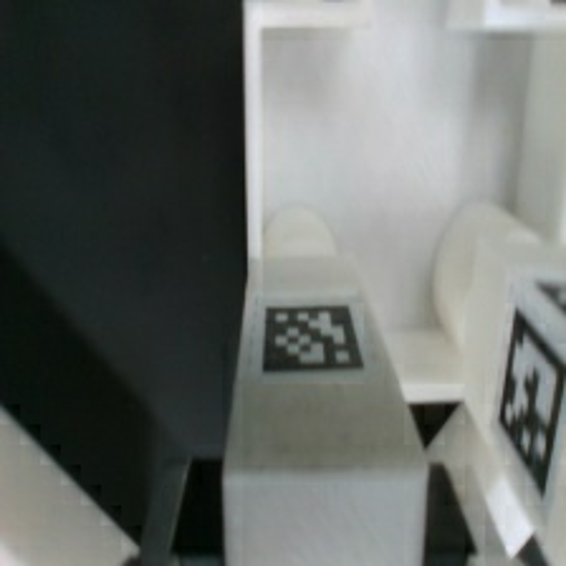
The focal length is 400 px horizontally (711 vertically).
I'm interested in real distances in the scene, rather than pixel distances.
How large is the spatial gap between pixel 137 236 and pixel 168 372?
3.2cm

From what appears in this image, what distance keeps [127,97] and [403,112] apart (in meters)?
0.097

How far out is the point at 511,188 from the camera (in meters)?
0.150

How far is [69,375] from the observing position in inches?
6.16

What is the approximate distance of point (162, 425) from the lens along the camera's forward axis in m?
0.162

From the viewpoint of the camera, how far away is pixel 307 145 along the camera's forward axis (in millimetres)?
144

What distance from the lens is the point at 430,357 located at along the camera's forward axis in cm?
14.6

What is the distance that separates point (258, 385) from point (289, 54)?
0.083 m

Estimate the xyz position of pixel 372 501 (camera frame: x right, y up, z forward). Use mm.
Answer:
(14, -20, 63)

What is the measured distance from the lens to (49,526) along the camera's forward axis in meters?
0.153

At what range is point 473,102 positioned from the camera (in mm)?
144

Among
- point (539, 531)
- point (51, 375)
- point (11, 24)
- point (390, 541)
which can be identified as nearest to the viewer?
point (390, 541)

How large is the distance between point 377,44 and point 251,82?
0.051 m

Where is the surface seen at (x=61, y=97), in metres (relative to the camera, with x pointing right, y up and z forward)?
(-0.077, 0.035, 0.138)

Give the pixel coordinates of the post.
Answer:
[312,355]

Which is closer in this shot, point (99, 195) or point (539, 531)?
point (539, 531)

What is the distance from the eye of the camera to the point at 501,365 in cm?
11.3
